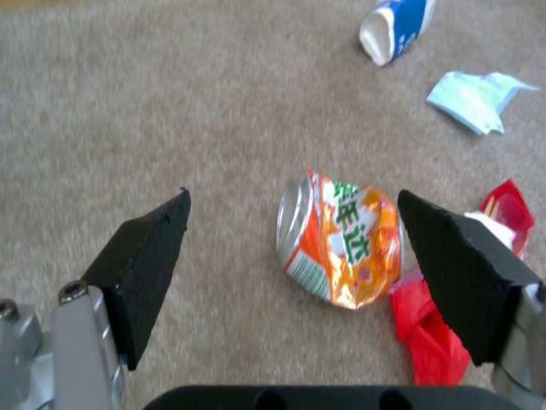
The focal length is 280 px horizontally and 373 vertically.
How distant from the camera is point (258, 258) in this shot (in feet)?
0.82

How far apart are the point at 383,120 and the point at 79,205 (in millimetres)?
357

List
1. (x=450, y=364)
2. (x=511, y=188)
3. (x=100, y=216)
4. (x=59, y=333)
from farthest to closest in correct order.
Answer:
(x=511, y=188) > (x=100, y=216) > (x=450, y=364) > (x=59, y=333)

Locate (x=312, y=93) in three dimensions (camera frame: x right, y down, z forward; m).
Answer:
(0.054, -0.112, 0.374)

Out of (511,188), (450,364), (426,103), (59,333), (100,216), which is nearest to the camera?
(59,333)

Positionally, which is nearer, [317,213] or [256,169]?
[317,213]

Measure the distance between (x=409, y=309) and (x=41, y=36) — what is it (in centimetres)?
45.7

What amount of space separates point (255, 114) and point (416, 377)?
0.840ft

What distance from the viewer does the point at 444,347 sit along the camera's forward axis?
0.20 metres

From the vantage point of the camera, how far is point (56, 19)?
346 millimetres

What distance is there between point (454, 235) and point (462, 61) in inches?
20.34

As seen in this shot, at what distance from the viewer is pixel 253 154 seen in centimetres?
30.5

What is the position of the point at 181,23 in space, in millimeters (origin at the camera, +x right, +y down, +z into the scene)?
(-130, -191, 389)

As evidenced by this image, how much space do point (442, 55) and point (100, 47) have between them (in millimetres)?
537

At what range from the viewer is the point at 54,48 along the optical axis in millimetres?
324

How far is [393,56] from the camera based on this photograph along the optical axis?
430 millimetres

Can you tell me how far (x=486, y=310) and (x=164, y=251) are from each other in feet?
0.34

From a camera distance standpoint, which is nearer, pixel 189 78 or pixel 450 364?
pixel 450 364

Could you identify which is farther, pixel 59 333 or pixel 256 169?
pixel 256 169

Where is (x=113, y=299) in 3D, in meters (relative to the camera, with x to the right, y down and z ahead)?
(-0.042, 0.019, 0.072)

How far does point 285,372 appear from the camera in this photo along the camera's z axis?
0.681 feet

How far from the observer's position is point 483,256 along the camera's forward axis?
81 millimetres

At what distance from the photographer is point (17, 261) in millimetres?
214
